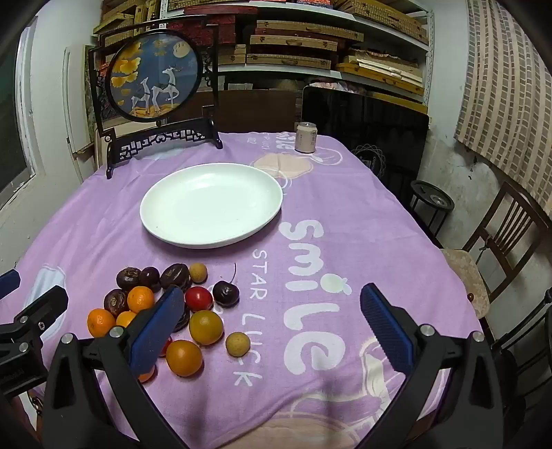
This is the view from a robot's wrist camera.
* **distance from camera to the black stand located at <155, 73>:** 0.432 m.
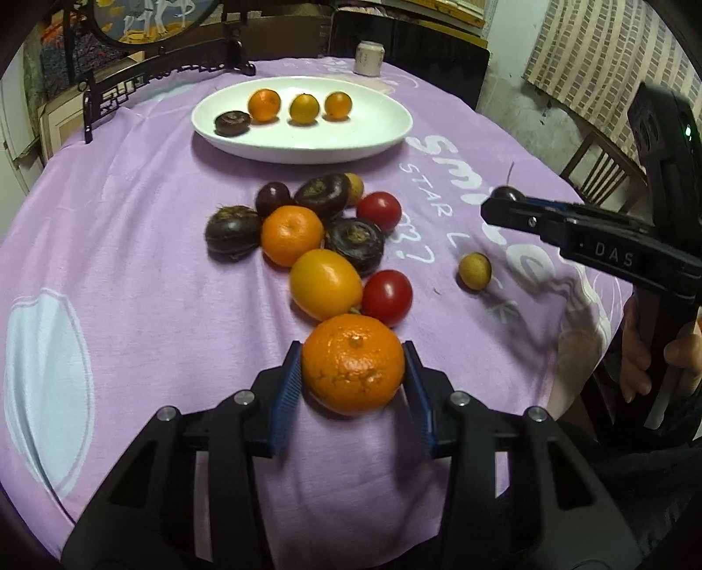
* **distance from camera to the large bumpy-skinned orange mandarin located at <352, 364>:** 0.096 m.
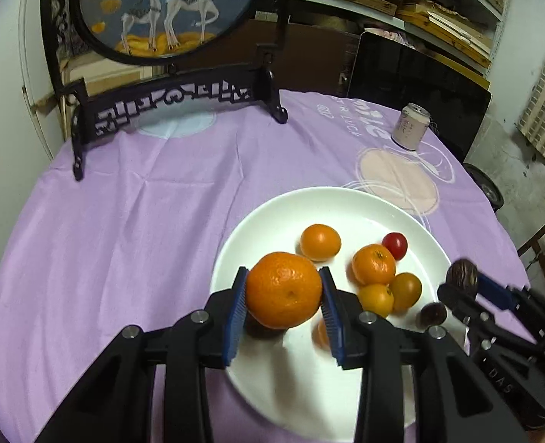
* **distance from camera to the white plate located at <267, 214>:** 0.230 m.
